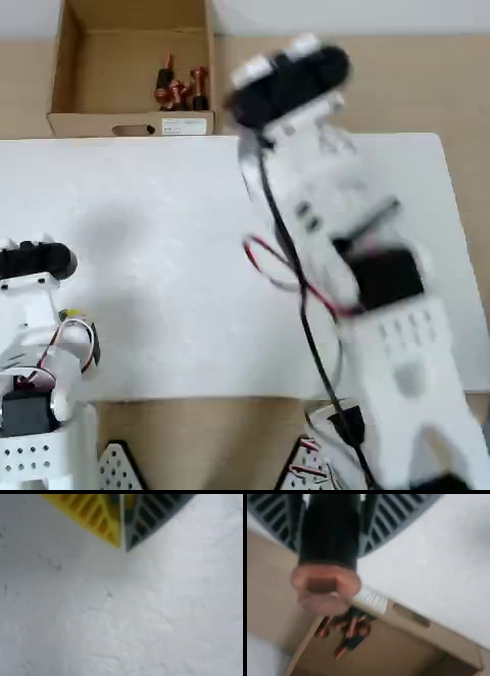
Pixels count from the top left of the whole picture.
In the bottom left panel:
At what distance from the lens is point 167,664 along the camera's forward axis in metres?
0.145

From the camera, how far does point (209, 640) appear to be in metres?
0.147

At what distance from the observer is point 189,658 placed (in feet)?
0.475

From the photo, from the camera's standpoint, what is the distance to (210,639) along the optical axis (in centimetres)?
14.7

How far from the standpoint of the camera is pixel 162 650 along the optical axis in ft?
0.488

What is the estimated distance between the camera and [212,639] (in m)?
0.146

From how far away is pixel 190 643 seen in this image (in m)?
0.148

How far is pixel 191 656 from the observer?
0.476 ft
